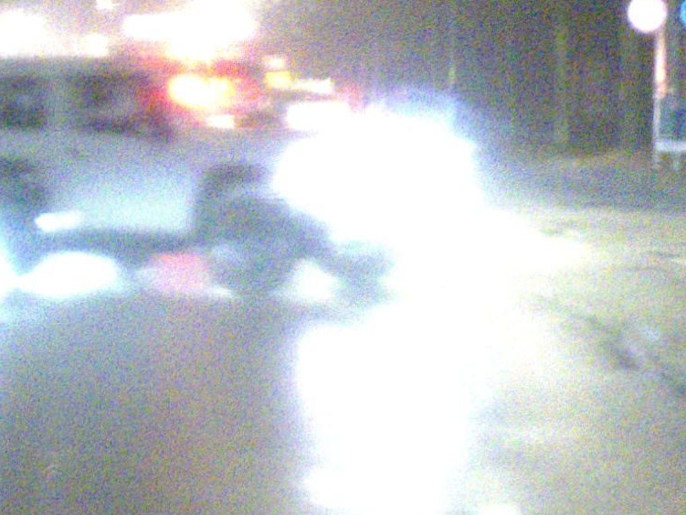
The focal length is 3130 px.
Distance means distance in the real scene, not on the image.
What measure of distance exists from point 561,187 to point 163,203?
102 ft

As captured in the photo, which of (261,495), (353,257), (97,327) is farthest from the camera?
(353,257)

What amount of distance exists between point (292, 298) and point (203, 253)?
768mm

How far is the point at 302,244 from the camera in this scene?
22291 millimetres

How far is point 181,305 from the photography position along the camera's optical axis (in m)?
21.8

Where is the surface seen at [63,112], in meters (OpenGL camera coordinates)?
(-2.08, 1.07, -23.29)

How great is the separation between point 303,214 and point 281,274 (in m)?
0.46

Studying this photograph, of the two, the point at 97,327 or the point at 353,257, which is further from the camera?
the point at 353,257

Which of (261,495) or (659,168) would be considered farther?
(659,168)

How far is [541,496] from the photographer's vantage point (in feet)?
40.2

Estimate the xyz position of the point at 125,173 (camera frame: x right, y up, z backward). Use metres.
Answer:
(-1.60, 0.61, -23.01)

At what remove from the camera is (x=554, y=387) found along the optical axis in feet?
53.5

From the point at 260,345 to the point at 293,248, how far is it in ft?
13.2

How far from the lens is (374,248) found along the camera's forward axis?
22.7 meters

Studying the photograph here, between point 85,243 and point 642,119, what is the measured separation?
30737 millimetres

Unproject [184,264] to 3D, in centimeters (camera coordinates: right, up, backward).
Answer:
(-115, -5, -2277)

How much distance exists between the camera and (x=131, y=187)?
23.0 metres

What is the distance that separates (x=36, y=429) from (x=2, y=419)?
223mm

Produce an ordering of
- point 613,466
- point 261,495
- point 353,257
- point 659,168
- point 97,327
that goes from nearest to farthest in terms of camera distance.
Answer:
1. point 261,495
2. point 613,466
3. point 97,327
4. point 353,257
5. point 659,168

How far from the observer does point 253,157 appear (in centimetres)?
2230

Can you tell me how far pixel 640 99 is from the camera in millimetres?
53080

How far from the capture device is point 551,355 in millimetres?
18030

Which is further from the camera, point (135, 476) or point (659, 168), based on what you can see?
point (659, 168)
